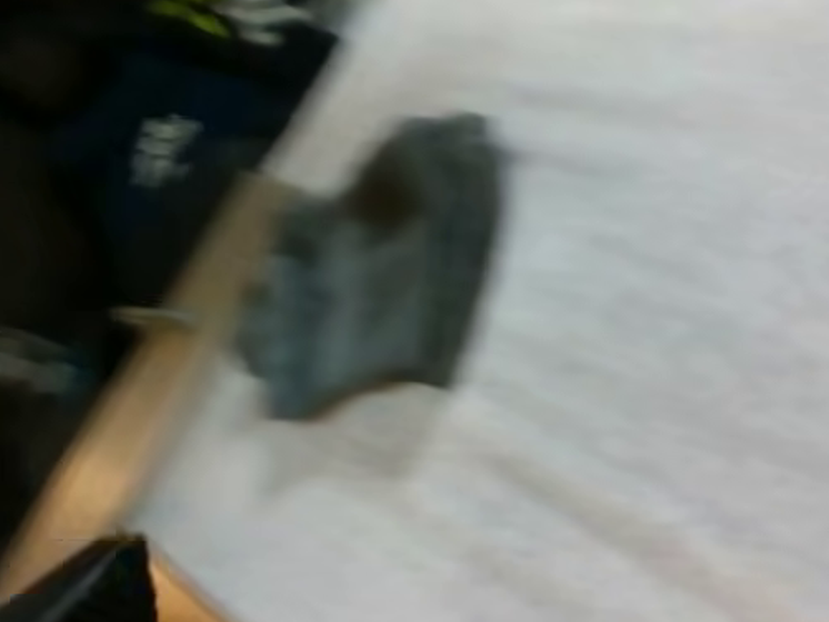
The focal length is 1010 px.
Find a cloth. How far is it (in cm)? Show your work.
Position in the image: (376, 268)
Endpoints: (334, 400), (413, 122)
Apparent size = sqrt((413 - 334)**2 + (400 - 122)**2) = 289 px
True size ~ 17.0 cm
Distance = focal length * true size / apparent size = 1010 * 17.0 / 289 = 59.4 cm
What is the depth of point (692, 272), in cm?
44.5
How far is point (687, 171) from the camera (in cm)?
46.7
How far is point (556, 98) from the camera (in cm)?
54.2
